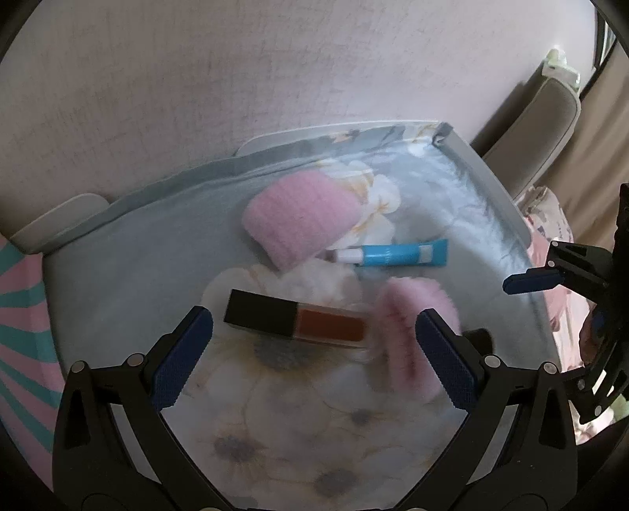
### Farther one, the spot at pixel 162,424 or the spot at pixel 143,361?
spot at pixel 143,361

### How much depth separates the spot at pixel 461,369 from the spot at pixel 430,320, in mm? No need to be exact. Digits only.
28

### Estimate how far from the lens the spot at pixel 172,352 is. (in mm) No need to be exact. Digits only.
71

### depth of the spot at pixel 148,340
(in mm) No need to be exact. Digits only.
121

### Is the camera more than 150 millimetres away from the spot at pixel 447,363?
No.

